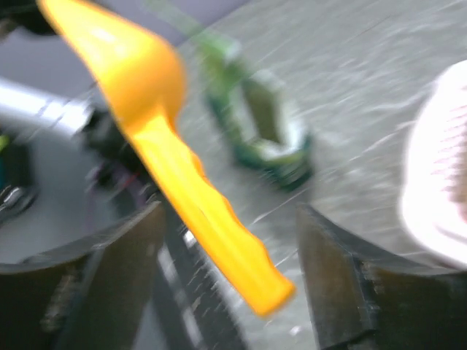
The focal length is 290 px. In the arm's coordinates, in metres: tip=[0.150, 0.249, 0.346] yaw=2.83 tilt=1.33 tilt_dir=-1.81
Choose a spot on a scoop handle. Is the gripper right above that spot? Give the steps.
Scoop handle: pixel (204, 211)
Going straight down, the gripper lands at: (228, 208)
Error right in the picture ≈ -0.005 m
Error up in the picture ≈ -0.007 m
Picture right, in the arm's axes = (cos(yaw), sin(yaw)) = (cos(2.83), sin(2.83)) = (-0.952, 0.307)
Picture up, in the arm's axes = (-sin(yaw), cos(yaw)) = (-0.307, -0.952)
Move = error right * picture right + error up * picture up = -0.005 * (-0.952, 0.307) + (-0.007) * (-0.307, -0.952) = (0.007, 0.005) m
Target = tip + move = (0.150, 0.249) + (0.007, 0.005) = (0.157, 0.254) m
Length of the move = sqrt(0.007^2 + 0.005^2) = 0.009 m
Lined up (within 0.02 m)? 0.009 < 0.02, so yes
